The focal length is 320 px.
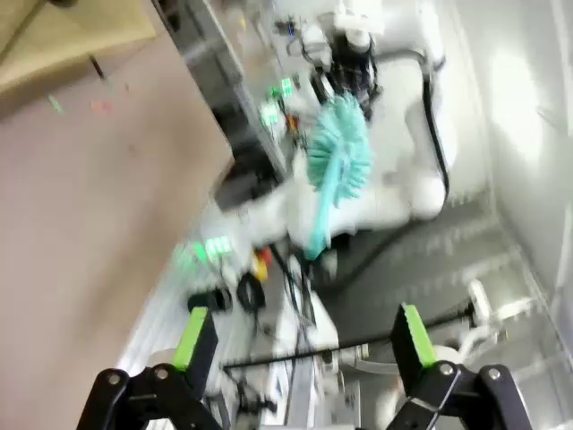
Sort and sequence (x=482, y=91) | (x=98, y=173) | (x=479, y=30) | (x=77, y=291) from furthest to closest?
(x=482, y=91) → (x=479, y=30) → (x=98, y=173) → (x=77, y=291)

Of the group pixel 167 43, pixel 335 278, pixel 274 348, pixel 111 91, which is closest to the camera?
pixel 111 91

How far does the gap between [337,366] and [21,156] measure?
134.0cm

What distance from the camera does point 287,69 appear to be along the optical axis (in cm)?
291.3

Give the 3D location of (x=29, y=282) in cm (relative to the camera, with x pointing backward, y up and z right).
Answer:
(-33.5, -8.5, -35.2)

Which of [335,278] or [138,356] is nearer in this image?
[138,356]

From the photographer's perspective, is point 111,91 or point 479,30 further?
point 479,30

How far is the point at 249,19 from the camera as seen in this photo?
6.354 feet

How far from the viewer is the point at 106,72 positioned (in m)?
0.572

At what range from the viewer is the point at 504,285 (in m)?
2.511

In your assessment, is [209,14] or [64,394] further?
[209,14]

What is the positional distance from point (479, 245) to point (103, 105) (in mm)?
3495

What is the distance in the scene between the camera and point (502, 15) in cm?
168.9

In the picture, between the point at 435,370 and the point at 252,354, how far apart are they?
1.030 meters

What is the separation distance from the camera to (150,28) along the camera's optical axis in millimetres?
487

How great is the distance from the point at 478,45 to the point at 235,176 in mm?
2561

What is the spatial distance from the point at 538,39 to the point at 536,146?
35.92 inches

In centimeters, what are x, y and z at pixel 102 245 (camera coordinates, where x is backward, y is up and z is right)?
(-48.4, -4.3, -31.2)

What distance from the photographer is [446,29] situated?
2624 mm

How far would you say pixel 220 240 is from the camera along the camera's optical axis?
96.5 centimetres

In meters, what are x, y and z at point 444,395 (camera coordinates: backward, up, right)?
(-0.078, -0.052, 0.046)

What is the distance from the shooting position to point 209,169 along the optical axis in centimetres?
88.2

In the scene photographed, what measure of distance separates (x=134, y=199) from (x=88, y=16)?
0.355m
